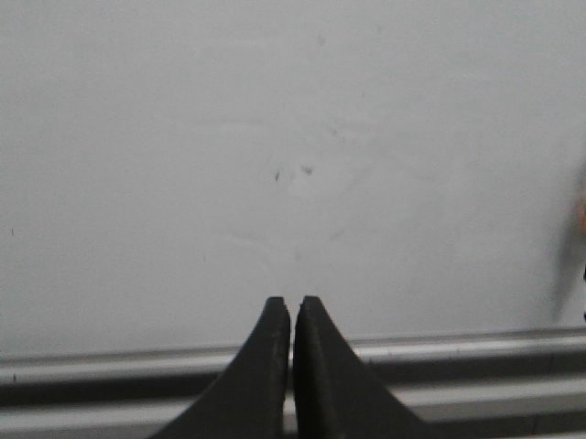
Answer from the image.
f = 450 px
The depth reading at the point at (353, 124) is 10.1 inches.
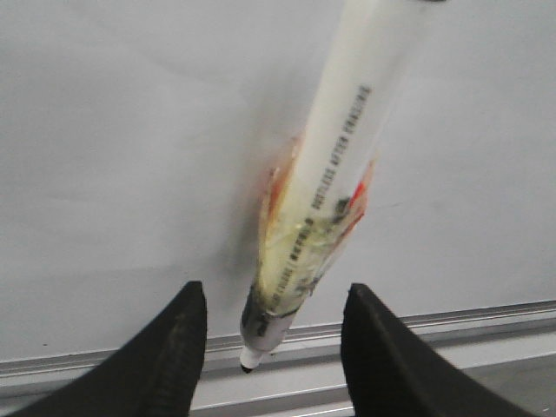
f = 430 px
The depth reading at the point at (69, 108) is 3.8 inches.
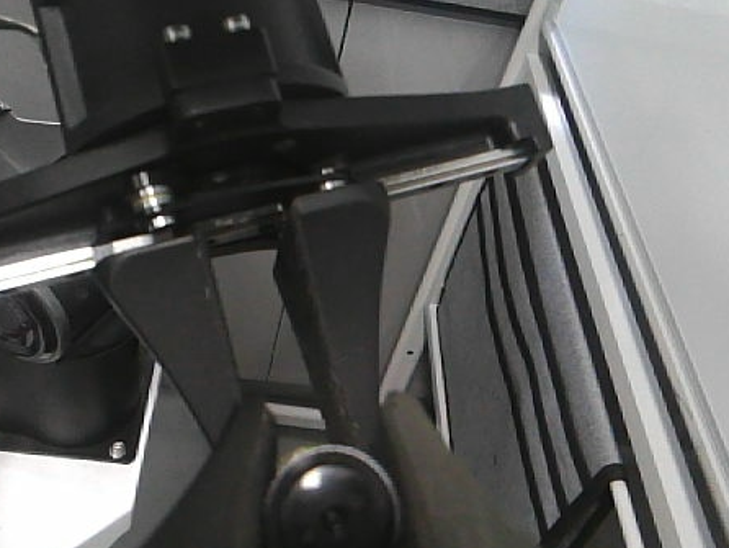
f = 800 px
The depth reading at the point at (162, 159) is 6.2 inches.
